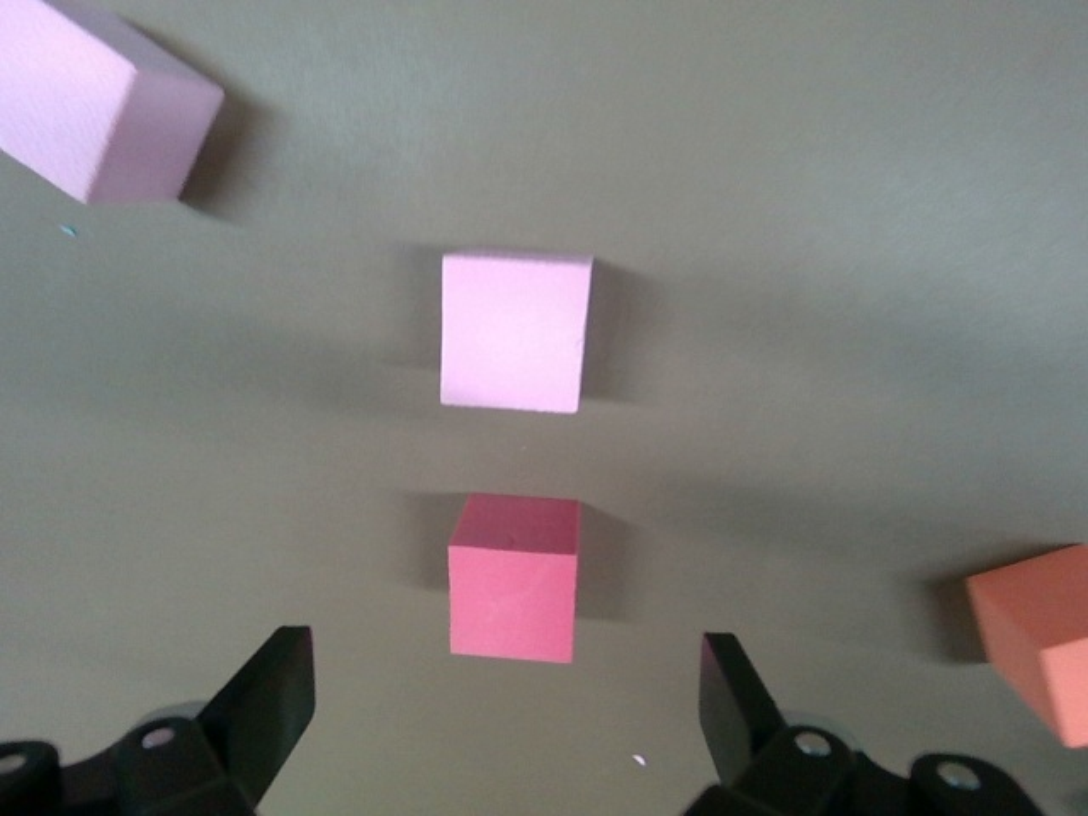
Input: In standard pixel coordinates, does the block at x=107, y=118 have a smaller x-coordinate than the reddish-pink foam cube at x=515, y=543?
Output: yes
Input: Where would you grab the block at x=107, y=118, its right or left side, to pull it in toward the middle of the image?
Output: right
